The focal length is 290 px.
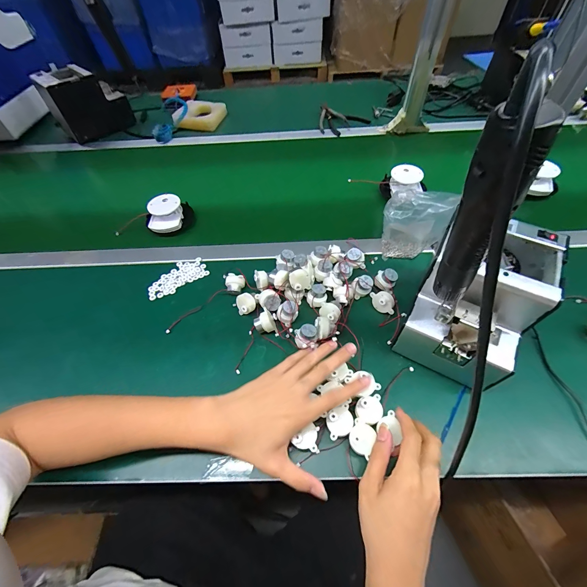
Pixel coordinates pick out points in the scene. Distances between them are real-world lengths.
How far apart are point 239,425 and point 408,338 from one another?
0.253m

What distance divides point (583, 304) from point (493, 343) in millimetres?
244

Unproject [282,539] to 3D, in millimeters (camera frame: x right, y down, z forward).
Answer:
(-17, 369, 429)

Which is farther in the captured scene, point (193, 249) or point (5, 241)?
point (5, 241)

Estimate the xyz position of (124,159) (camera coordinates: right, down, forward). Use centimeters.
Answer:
(-50.2, -39.8, 85.4)

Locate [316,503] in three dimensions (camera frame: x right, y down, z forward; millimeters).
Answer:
(36, 332, 452)

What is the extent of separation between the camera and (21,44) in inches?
35.31

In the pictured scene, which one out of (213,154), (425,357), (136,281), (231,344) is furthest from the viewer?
(213,154)

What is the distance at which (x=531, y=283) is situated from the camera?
0.305 m

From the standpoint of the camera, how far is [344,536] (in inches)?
17.19

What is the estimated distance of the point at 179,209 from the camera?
23.17 inches

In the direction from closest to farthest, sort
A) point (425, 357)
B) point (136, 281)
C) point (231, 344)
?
point (425, 357), point (231, 344), point (136, 281)

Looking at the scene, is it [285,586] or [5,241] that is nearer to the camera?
[285,586]

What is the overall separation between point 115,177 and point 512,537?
1.380 m

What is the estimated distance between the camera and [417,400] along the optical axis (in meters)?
0.401

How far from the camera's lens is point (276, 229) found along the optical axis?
710 millimetres

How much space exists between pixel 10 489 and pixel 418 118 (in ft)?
3.269

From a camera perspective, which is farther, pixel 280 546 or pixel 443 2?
pixel 443 2

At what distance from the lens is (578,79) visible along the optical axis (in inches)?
12.38

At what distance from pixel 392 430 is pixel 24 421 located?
41.4cm

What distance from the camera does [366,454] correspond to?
328mm

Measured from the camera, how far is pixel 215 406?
0.322 metres

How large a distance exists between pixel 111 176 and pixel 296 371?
2.974 feet
